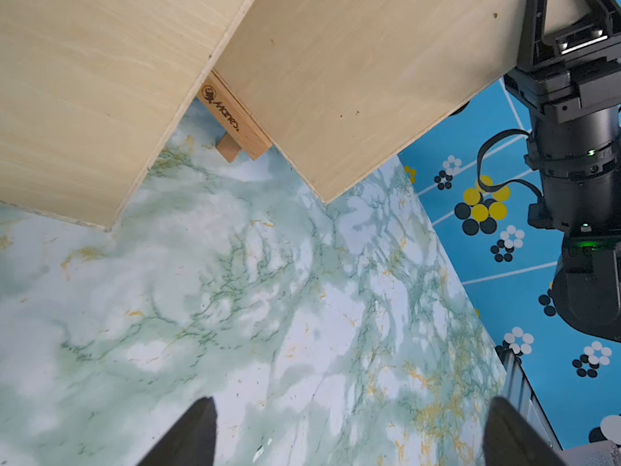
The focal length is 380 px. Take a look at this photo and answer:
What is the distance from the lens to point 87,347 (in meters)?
0.220

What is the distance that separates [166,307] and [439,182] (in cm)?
52.3

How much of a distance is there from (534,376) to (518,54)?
1.900 ft

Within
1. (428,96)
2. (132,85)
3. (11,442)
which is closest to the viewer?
(132,85)

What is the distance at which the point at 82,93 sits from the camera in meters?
0.159

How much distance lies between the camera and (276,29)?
0.918 feet

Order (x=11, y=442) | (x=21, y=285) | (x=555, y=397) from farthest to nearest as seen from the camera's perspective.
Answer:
(x=555, y=397) → (x=21, y=285) → (x=11, y=442)

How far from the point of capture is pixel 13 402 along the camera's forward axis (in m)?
0.192

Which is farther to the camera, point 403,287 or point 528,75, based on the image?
point 403,287

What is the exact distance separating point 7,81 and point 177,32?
0.208 ft

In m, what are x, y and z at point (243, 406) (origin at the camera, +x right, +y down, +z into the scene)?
(-0.043, 0.107, 0.270)

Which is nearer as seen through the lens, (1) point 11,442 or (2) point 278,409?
(1) point 11,442

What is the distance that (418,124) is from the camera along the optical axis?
0.288m

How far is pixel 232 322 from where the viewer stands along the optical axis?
28.9 cm

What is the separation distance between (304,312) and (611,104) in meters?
0.269

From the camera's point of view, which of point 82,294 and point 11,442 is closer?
point 11,442

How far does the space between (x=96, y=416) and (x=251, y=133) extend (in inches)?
7.95

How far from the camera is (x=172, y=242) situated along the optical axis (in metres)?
0.278

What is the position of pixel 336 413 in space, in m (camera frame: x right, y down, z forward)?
(0.024, 0.138, 0.328)

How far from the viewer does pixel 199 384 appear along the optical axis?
0.255m

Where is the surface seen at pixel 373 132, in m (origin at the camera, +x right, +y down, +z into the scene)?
(0.052, -0.077, 0.300)

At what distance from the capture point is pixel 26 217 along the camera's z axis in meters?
0.222

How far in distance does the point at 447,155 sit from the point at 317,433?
483 mm
